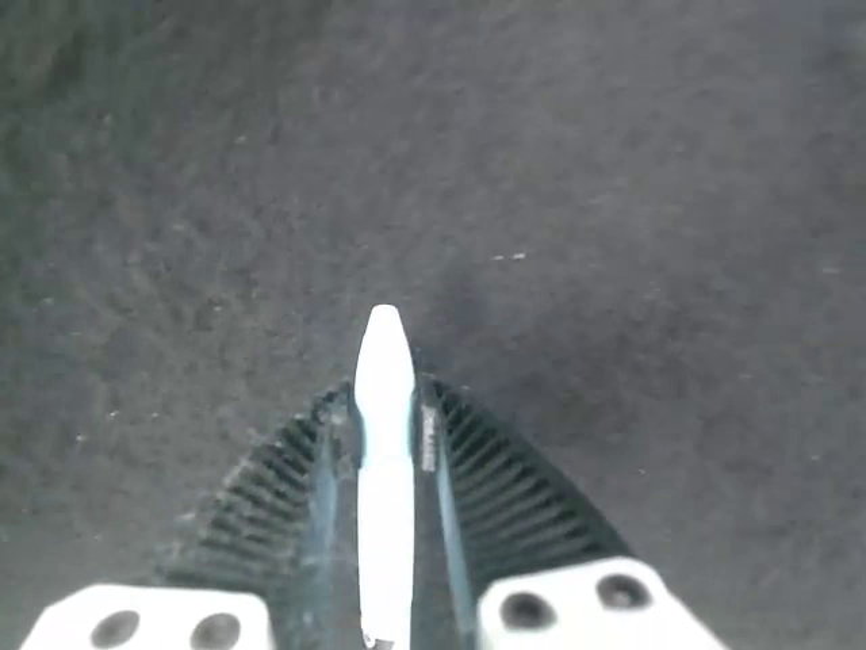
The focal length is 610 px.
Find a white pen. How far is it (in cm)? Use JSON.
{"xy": [384, 447], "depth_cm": 12.9}
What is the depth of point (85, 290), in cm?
13.4
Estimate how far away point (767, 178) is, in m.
0.13
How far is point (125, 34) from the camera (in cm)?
11.5
